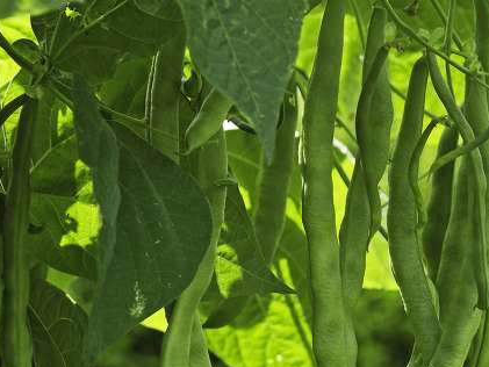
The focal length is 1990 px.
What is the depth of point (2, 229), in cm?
66.9
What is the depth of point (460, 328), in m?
0.668
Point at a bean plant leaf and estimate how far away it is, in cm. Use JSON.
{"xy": [137, 224], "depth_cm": 60.7}
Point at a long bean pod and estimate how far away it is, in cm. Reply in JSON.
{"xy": [13, 338], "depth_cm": 65.8}
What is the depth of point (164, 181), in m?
0.624
